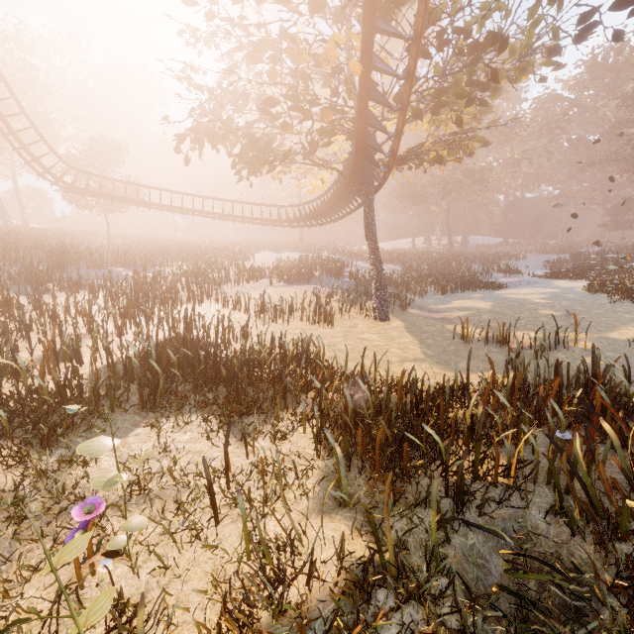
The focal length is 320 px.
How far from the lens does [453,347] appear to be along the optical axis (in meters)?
12.2

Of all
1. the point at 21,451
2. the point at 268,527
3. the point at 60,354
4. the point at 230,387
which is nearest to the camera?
the point at 268,527

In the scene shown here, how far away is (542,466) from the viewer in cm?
558

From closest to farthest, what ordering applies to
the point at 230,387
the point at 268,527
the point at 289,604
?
1. the point at 289,604
2. the point at 268,527
3. the point at 230,387

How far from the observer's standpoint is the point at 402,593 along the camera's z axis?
3283 mm

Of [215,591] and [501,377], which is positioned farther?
[501,377]

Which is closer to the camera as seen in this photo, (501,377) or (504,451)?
(504,451)

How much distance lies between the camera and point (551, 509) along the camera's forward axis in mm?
4449

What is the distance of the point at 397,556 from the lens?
142 inches

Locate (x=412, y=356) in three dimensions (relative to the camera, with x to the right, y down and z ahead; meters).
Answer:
(3.42, 1.40, 11.34)

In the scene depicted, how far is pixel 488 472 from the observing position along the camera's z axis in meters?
5.15

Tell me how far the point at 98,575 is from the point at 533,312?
18506mm

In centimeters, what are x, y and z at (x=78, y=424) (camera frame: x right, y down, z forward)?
(-512, 231, 682)

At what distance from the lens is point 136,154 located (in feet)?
182

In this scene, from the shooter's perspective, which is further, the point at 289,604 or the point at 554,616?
the point at 554,616

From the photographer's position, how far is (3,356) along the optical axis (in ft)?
28.3

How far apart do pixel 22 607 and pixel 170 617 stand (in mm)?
1788

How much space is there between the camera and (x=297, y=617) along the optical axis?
314 cm

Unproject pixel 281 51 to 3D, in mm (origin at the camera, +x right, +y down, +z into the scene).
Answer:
(-1027, -7768, 9258)

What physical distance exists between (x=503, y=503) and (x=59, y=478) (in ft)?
23.6

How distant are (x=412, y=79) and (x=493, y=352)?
9234mm

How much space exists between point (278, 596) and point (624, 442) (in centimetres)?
563

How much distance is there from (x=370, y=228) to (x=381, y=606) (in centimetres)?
1406
